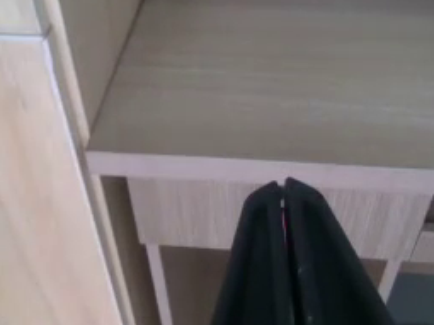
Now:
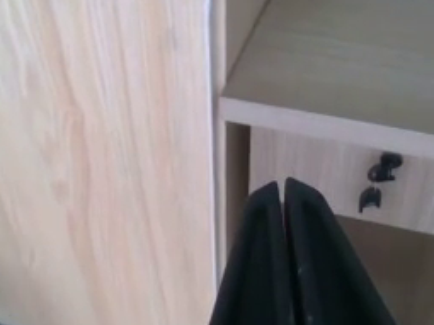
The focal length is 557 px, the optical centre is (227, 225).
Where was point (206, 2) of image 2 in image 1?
[47, 55]
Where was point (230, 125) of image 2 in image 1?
[104, 178]
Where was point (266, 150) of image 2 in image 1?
[147, 199]
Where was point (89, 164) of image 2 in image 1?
out of view
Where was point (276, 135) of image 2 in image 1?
[155, 183]
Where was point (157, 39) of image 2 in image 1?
[1, 100]
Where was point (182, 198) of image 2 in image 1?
[69, 256]
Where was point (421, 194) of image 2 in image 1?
hidden
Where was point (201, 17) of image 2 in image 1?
[45, 72]
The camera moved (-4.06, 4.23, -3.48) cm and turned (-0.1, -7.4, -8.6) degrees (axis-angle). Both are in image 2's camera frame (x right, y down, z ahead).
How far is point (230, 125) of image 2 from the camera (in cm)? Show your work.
In image 1: (104, 178)
Lens distortion: small
Corrected for the turn = (104, 178) rotated by (0.1, 7.4, 8.6) degrees = (186, 166)
Disparity in x = 186 − 230 = -44 px
Pixels from centre = 186 − 227 = -41 px
Depth = (focal length × move right − pixels from centre × move ahead) ÷ disparity = (557 × (-4.06) − (-41) × (-3.48)) ÷ (-44) = (-2261.42 − 142.68) ÷ (-44) = -2404.1 ÷ (-44) = 54.6 cm
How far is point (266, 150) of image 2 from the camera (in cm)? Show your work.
In image 1: (147, 199)
Lens distortion: small
Corrected for the turn = (147, 199) rotated by (0.1, 7.4, 8.6) degrees = (224, 192)
Disparity in x = 224 − 266 = -42 px
Pixels from centre = 224 − 227 = -3 px
Depth = (focal length × move right − pixels from centre × move ahead) ÷ disparity = (557 × (-4.06) − (-3) × (-3.48)) ÷ (-42) = (-2261.42 − 10.44) ÷ (-42) = -2271.86 ÷ (-42) = 54.1 cm
